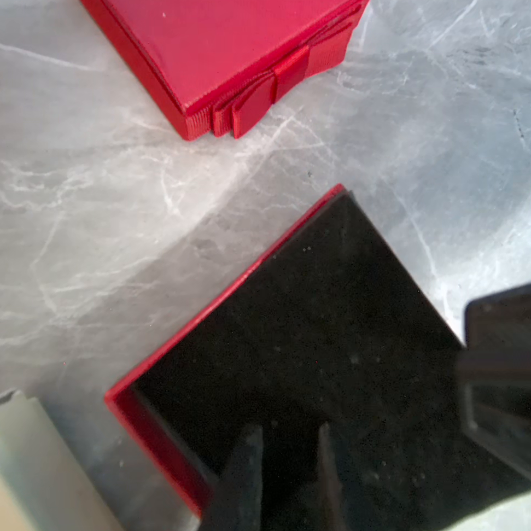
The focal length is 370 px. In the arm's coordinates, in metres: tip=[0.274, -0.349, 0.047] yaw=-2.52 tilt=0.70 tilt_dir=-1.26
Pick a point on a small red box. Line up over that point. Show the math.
Small red box: at (228, 0)
Going straight down, the gripper lands at: (292, 442)
Gap right in the picture ≈ -0.019 m
Gap up in the picture ≈ 0.125 m
Picture right, in the arm's axes = (cos(yaw), sin(yaw)) = (cos(-2.52), sin(-2.52)) = (-0.813, -0.582)
Picture up, in the arm's axes = (-sin(yaw), cos(yaw)) = (0.582, -0.813)
Move = gap right · picture right + gap up · picture up = -0.019 · (-0.813, -0.582) + 0.125 · (0.582, -0.813) = (0.088, -0.091) m
New position = tip + move = (0.274, -0.349) + (0.088, -0.091) = (0.362, -0.440) m
Distance to move = √(0.088² + (-0.091)²) = 0.127 m
Lined up before the move (within 0.02 m)? 0.127 ≥ 0.02, so no
